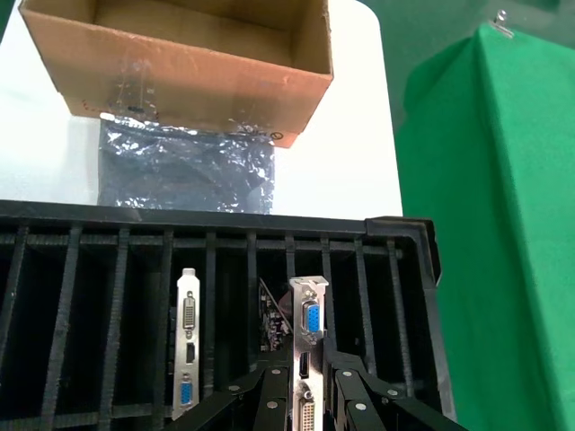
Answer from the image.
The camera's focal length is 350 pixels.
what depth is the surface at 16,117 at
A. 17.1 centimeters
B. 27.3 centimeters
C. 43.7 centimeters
C
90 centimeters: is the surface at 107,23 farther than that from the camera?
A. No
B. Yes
A
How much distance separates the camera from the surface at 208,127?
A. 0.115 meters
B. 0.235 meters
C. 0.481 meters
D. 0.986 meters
C
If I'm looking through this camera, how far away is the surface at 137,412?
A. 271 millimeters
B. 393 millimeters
A
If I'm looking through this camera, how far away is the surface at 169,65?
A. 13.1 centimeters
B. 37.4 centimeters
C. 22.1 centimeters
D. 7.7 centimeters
B
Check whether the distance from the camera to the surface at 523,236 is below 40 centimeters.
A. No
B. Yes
A
